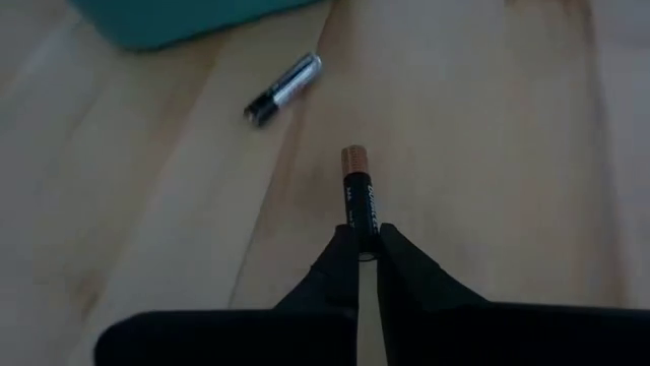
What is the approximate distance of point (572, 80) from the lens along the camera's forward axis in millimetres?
152

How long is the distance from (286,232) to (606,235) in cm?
11.9

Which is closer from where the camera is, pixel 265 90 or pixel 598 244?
pixel 598 244

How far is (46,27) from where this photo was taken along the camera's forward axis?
0.172 metres

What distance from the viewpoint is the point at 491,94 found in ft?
0.490

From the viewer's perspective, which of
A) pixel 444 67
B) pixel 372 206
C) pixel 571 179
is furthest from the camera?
pixel 444 67

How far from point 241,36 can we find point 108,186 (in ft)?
0.311

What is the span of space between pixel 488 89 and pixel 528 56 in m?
0.031

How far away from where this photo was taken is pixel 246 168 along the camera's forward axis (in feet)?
0.445

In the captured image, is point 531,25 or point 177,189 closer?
point 177,189

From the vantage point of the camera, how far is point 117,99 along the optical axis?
0.151 m

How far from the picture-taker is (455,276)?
0.116m

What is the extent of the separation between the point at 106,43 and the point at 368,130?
0.463 ft

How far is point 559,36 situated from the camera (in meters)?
0.163

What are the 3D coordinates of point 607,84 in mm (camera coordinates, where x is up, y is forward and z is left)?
(46, 150, -128)

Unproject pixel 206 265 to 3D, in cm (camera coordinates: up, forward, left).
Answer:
(-2.9, 11.9, 4.4)

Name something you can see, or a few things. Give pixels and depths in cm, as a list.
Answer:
- silver battery (284, 86): 14.9 cm
- teal tray (174, 20): 14.9 cm

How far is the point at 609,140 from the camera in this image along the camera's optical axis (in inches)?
5.44
